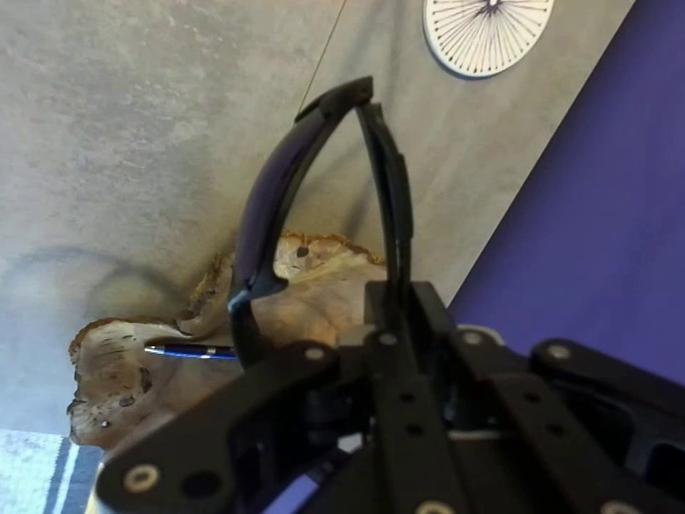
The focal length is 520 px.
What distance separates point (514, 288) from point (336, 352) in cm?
38.2

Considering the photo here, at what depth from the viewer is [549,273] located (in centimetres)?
44.5

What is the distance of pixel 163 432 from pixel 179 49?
0.311m

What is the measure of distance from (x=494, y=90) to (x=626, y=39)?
0.377 ft

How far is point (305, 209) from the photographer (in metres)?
0.429

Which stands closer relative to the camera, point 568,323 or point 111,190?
point 111,190

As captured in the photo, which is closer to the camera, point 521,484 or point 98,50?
point 521,484

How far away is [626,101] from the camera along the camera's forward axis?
0.422 metres

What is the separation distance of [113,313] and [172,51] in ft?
0.693

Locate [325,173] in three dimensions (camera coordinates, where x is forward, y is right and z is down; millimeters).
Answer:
(420, -15, -67)

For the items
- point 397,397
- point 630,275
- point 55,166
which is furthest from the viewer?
point 630,275

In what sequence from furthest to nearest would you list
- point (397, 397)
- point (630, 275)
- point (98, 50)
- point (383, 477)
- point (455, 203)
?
point (455, 203), point (630, 275), point (98, 50), point (397, 397), point (383, 477)

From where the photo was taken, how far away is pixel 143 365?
0.414 meters

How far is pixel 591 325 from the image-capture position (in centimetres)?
40.4

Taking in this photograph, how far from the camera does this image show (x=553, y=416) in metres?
0.095

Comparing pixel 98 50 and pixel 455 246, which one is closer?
pixel 98 50

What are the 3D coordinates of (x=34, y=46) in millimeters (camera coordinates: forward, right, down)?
(313, -191, -130)

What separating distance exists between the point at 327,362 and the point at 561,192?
0.393 metres

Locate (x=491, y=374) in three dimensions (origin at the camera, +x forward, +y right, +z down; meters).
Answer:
(0.109, 0.030, 0.024)

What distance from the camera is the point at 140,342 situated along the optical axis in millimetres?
403

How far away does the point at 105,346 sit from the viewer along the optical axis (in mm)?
379

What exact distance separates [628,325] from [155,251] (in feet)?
1.150

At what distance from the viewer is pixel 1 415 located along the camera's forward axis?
1.404 ft
